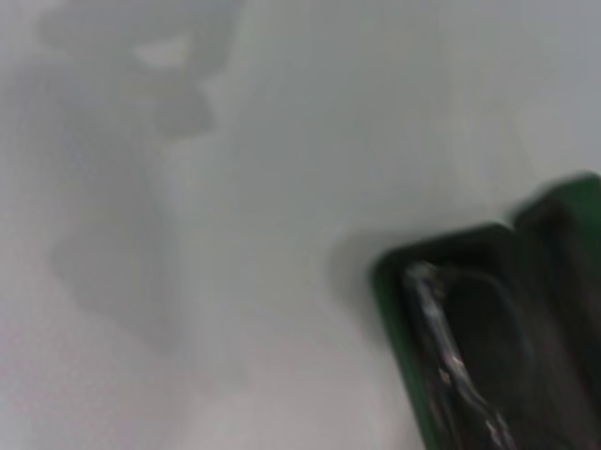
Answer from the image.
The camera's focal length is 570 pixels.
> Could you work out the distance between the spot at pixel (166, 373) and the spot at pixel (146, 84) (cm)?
That's roughly 12.8 cm.
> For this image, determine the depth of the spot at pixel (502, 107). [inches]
Somewhere near 11.5 in.
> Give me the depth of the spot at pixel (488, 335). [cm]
Depth: 23.9 cm.
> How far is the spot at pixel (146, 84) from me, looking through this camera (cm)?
Looks like 25.8 cm.
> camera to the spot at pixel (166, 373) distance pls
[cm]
About 22.5 cm.
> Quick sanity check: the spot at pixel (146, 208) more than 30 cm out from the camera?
no
